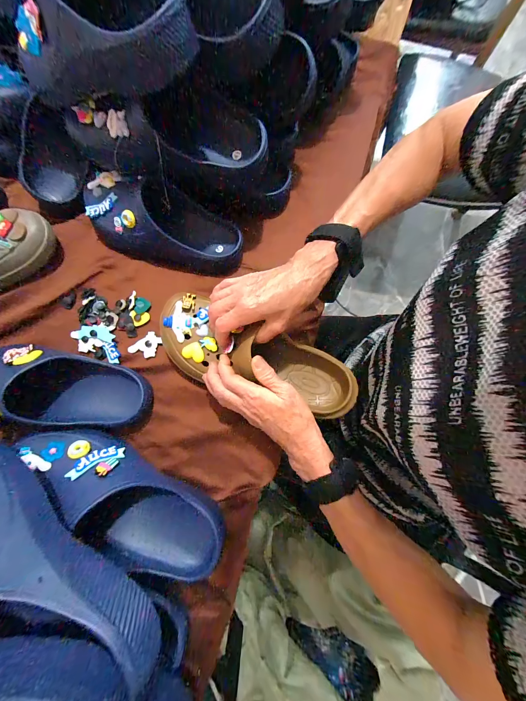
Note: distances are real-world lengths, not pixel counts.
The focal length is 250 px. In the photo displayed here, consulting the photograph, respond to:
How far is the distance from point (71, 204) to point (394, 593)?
2.244 feet

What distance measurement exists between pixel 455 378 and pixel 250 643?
0.83 meters

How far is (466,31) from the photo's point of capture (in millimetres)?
922

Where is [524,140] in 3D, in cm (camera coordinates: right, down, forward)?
(20.5, -16.6, 21.5)

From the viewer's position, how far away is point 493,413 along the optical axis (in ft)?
0.55

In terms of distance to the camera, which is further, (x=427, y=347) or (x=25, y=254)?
(x=25, y=254)

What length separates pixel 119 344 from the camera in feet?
1.29

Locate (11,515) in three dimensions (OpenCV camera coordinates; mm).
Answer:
(-245, 160, 228)

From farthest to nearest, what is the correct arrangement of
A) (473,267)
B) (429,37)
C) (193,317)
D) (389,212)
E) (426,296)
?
(429,37) > (193,317) > (389,212) > (426,296) > (473,267)

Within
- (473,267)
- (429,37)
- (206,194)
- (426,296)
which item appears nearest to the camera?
(473,267)

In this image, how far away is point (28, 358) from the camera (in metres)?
0.32

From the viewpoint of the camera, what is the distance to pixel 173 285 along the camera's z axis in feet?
1.40

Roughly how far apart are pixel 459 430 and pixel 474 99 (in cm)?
33.1

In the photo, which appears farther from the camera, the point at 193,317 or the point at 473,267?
the point at 193,317

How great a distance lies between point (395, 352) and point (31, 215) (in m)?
0.56

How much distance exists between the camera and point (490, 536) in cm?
17.4

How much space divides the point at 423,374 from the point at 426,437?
0.05 meters

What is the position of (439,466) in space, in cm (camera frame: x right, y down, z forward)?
(12.7, 8.5, 19.0)

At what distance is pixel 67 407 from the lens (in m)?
0.32

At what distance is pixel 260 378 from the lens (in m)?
0.30

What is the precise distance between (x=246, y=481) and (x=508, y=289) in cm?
34.5

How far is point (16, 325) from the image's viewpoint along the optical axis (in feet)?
1.28

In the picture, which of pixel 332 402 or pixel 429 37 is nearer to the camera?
pixel 332 402
